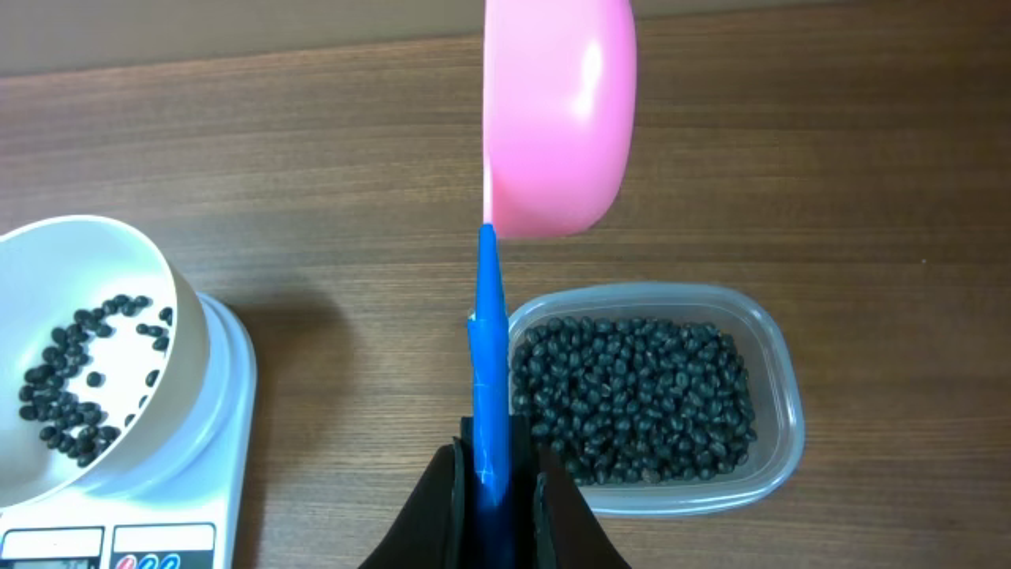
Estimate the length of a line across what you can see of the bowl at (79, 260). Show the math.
Real size ≈ 15.1 cm
Edge pixels: (104, 218), (104, 479)
Size in pixels = 479 − 218 = 261 px
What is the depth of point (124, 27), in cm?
46.4
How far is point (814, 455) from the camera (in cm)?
32.0
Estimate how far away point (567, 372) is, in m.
0.301
